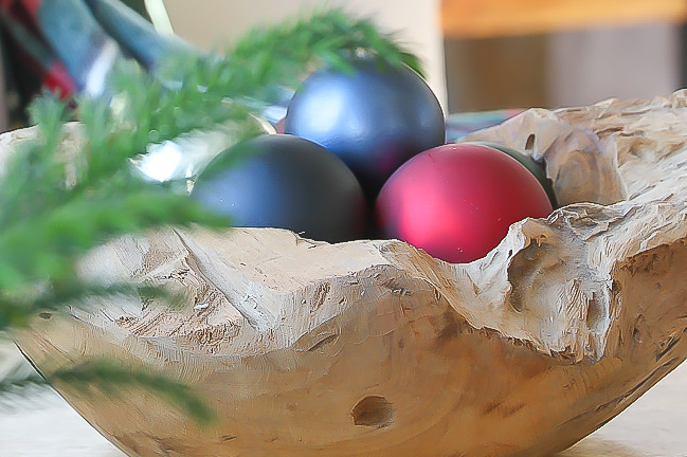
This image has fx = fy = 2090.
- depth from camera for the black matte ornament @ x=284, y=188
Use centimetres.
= 84.5
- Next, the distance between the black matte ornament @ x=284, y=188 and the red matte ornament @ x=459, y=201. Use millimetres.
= 71
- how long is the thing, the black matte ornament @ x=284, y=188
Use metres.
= 0.068
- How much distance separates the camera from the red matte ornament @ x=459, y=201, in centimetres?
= 84.6
